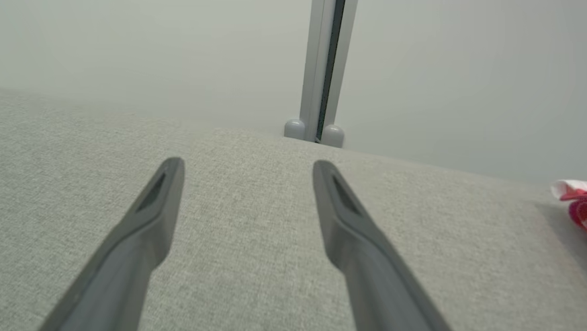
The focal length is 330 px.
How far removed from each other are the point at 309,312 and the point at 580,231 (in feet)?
0.683

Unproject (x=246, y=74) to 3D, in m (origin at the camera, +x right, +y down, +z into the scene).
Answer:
(-0.084, -0.161, 0.565)

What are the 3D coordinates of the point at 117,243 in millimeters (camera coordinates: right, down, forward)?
(-39, 18, 69)

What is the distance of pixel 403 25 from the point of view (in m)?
0.479

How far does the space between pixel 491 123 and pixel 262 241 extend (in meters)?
0.470

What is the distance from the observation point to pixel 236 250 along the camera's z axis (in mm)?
184

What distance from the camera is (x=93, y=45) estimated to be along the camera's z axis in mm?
601

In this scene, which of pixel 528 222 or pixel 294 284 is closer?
pixel 294 284

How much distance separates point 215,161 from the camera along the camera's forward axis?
0.261 m

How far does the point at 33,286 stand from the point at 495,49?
564 mm

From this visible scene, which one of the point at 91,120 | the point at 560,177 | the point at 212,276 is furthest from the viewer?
the point at 560,177

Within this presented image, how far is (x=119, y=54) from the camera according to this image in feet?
1.959

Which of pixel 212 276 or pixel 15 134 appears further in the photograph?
pixel 15 134

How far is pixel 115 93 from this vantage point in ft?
2.139

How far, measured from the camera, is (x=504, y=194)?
27.8 cm

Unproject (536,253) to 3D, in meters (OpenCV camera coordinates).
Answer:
(0.148, 0.054, 0.218)

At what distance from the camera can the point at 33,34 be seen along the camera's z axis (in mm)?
618

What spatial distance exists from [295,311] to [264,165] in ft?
0.423

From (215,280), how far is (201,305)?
14 mm

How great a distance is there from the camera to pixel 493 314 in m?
0.176

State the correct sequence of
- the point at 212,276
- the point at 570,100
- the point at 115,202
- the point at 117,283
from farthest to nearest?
1. the point at 570,100
2. the point at 115,202
3. the point at 212,276
4. the point at 117,283

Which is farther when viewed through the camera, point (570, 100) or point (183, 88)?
point (183, 88)

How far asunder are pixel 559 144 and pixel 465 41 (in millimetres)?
214
